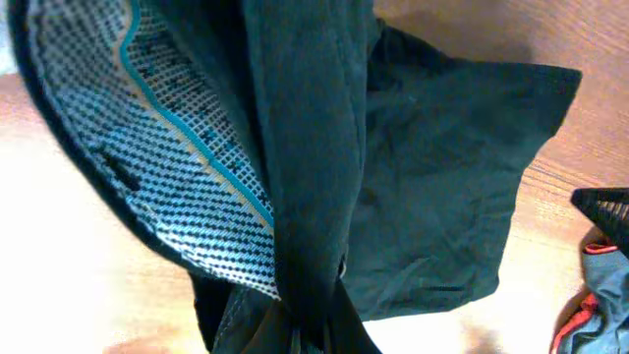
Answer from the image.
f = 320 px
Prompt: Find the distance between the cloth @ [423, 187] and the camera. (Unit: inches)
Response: Roughly 14.0 inches from the viewpoint.

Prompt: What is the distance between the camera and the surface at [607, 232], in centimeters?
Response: Depth: 27.5 centimeters.

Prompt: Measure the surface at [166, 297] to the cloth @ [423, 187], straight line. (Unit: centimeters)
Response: 29.6 centimeters or so.

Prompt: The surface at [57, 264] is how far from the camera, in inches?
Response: It's 11.5 inches away.

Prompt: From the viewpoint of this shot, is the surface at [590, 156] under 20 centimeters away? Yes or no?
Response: No.

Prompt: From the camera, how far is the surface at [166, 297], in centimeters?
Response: 32.4 centimeters or so.

